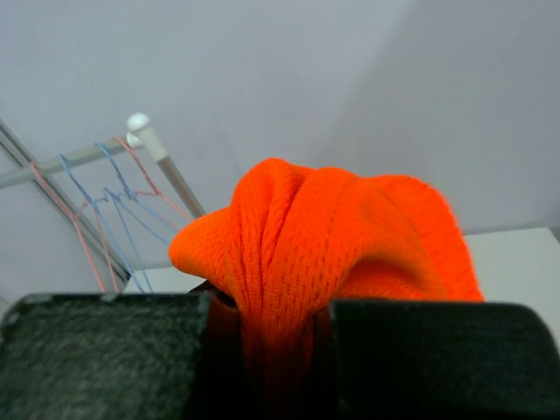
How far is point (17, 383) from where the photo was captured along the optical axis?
0.034m

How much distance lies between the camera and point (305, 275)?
2.78 inches

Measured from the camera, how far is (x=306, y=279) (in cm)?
7.0

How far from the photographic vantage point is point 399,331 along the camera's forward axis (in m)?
0.036

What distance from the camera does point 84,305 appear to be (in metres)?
0.037
